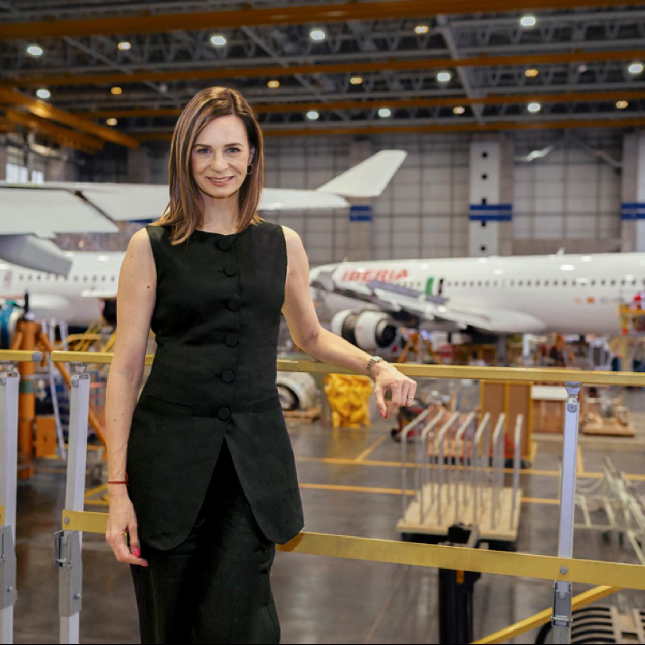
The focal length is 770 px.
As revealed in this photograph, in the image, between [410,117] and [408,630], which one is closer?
[408,630]

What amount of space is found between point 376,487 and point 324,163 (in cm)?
2920

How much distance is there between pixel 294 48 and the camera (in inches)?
1042

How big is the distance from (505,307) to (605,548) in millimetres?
15279

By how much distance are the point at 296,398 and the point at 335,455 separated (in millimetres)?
3352

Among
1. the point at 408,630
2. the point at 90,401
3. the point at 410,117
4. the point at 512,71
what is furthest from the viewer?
the point at 410,117

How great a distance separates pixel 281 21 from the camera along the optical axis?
20812 millimetres

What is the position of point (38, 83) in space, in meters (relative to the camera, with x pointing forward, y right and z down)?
(27.97, -10.32, -8.67)

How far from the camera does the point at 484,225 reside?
34.3 metres

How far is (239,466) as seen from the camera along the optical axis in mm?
2121

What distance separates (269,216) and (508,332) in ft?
62.5

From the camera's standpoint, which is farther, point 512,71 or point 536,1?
point 512,71

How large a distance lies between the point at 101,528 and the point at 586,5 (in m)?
19.9

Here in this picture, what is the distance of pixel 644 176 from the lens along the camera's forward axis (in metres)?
32.8

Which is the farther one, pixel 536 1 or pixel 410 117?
pixel 410 117

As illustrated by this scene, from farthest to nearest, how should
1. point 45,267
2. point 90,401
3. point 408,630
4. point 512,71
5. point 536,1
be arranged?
point 512,71, point 536,1, point 90,401, point 45,267, point 408,630

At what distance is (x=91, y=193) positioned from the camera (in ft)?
22.6

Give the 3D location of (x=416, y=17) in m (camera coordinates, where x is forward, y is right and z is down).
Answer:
(23.27, 2.85, -9.21)

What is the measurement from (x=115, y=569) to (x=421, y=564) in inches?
194

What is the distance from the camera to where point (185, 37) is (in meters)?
25.2

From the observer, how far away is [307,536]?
8.52 feet

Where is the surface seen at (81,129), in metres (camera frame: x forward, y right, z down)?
(33.88, -10.59, -8.48)

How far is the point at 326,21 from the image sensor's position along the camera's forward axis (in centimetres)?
2084
